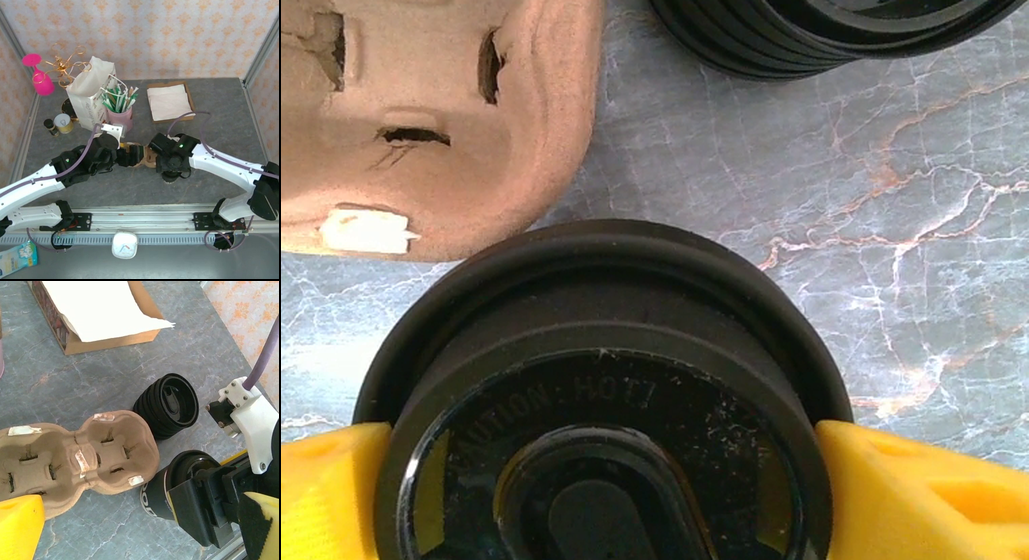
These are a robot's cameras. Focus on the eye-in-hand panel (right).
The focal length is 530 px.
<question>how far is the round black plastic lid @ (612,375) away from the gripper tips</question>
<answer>I'd put it at 3 centimeters.</answer>
